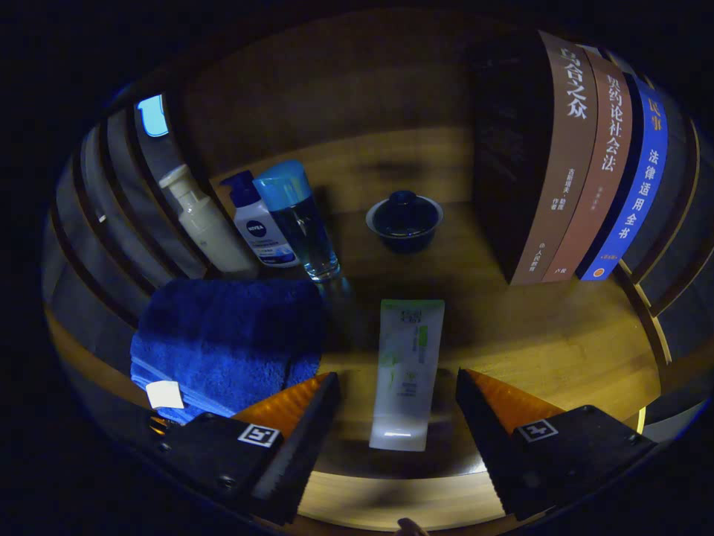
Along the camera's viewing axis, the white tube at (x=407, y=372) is 0.156 metres out.
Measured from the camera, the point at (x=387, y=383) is 0.155 metres away.
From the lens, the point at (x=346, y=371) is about 0.180 metres away.
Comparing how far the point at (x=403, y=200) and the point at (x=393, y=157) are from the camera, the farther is the point at (x=393, y=157).
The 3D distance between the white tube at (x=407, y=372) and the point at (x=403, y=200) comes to 0.175 metres.
